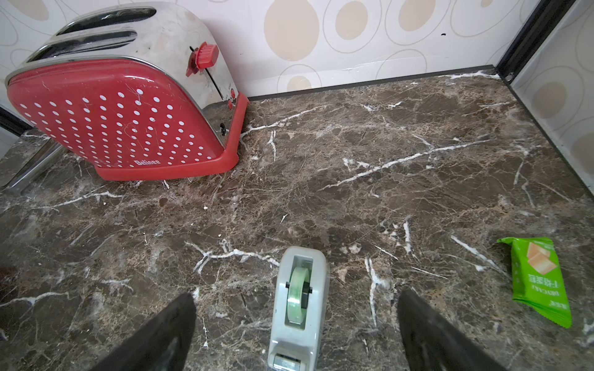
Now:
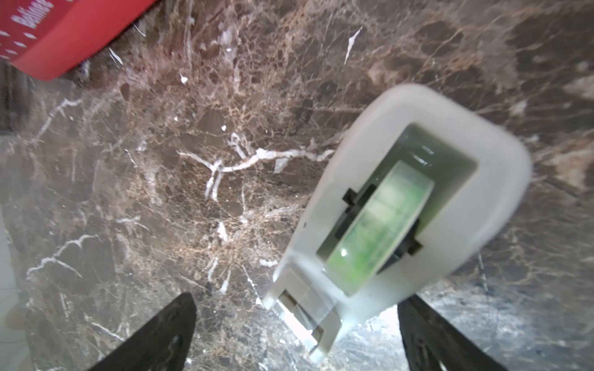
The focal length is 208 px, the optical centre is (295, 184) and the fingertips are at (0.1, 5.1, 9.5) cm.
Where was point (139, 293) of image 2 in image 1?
[88, 349]
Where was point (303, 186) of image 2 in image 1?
[253, 270]
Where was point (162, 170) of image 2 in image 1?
[167, 250]
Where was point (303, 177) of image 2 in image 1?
[254, 266]
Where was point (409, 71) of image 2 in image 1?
[300, 232]
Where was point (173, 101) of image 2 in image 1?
[194, 215]
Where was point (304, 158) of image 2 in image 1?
[256, 257]
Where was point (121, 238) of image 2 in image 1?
[98, 296]
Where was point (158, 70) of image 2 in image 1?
[191, 199]
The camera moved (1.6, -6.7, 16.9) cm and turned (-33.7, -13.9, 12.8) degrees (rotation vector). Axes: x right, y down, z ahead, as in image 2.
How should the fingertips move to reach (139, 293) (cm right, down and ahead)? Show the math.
Match in image 1: (88, 349)
Lens distortion: small
Without the rotation = (88, 349) rotated by (33.7, 13.9, -12.8) degrees = (217, 213)
Disparity in y = 213 - 293 = -80 px
Pixels from centre = 213 - 184 = 29 px
Depth = (focal length · move down - pixels from centre · move ahead) / disparity = (208 · (-6.7) - 29 · 16.9) / (-80) = (-1393.6 - 490.1) / (-80) = -1883.7 / (-80) = 23.5 cm
Right of the camera ≈ -17.7 cm
Down from the camera ≈ 11.5 cm
From the fingertips = (right, down, depth) - fingertips = (-17.7, 11.5, 23.5) - (0.1, 5.1, 9.5) = (-17.8, 6.4, 14.0) cm
Is that point where the fingertips would close? no
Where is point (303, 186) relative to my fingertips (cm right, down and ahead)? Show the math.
Match in image 1: (253, 270)
Lens distortion: small, but non-square pixels can throw off triangulation
Estimated depth ≈ 13.6 cm
Right of the camera = (x - centre x) · depth / focal length = (303 - 295) · 13.6 / 208 = 0.5 cm
Down from the camera = (y - centre y) · depth / focal length = (186 - 184) · 13.6 / 208 = 0.1 cm
From the fingertips = (right, down, depth) - fingertips = (0.5, 0.1, 13.6) - (0.1, 5.1, 9.5) = (0.4, -5.0, 4.1) cm
Is that point where the fingertips would close? no
